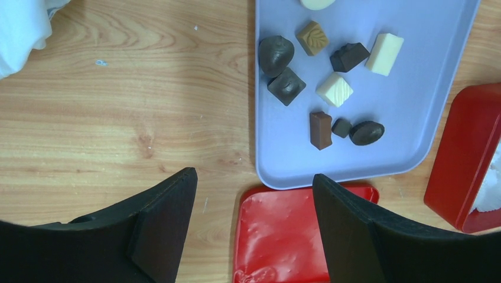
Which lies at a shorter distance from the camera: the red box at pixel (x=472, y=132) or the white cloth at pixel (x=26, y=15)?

The white cloth.

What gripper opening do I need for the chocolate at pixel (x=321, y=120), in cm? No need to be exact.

2 cm.

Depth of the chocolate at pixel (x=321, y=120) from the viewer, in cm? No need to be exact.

25 cm.

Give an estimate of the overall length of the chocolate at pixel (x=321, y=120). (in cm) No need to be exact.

4 cm.

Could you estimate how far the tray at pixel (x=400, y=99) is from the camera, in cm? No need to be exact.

29 cm.

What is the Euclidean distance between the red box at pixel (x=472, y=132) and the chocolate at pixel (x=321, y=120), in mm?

189 mm.

